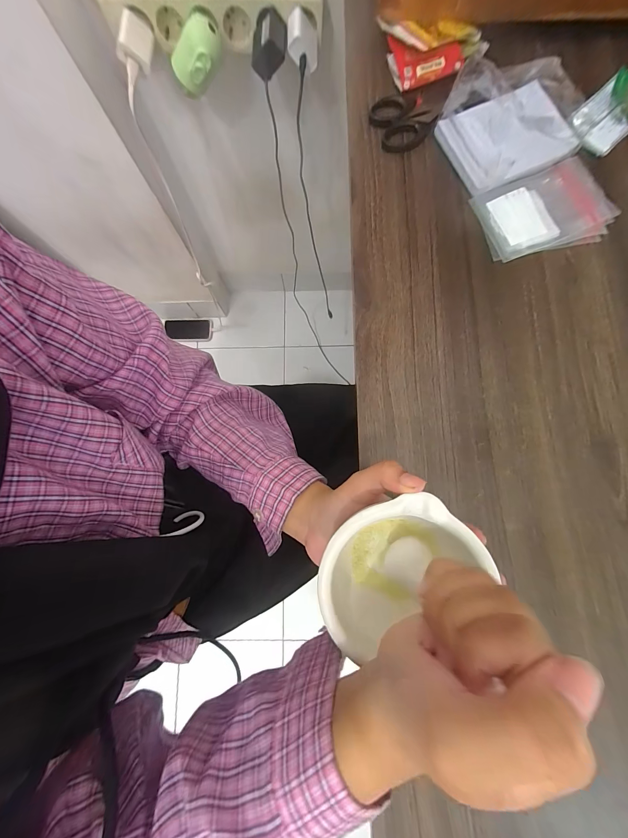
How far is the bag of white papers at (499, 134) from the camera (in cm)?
28.1
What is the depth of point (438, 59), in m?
0.288
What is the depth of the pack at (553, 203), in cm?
28.2
